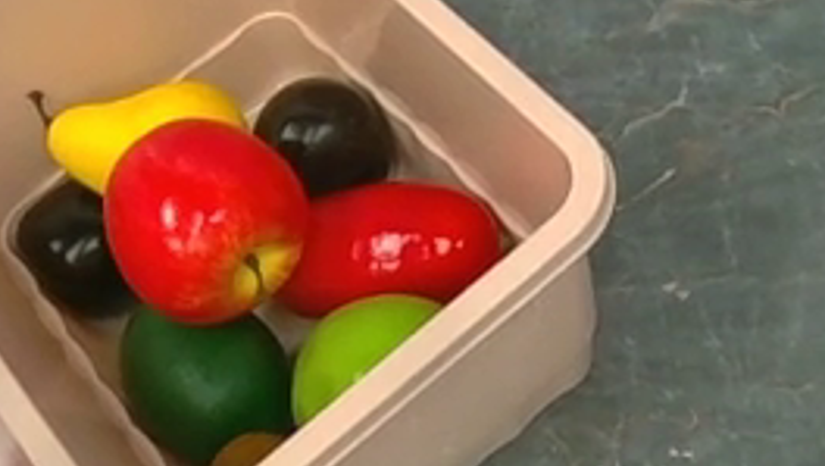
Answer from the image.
Suppose a robot must pull the red fruit @ x=207, y=207, not push it, so it lines up with the image centre. Which side of the red fruit @ x=207, y=207 should the gripper hold, right or left? Right
Would tapping the yellow fake pear @ x=89, y=136 from the left move it closer to the middle of the image? Yes
